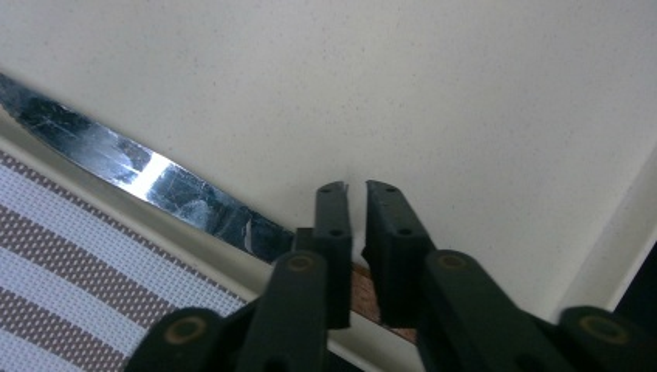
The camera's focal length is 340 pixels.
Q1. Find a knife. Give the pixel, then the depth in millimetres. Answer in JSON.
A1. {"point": [147, 182], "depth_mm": 123}

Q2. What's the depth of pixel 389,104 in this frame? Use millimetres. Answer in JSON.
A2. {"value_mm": 134}

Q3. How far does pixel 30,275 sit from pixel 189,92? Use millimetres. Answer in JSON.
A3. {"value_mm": 86}

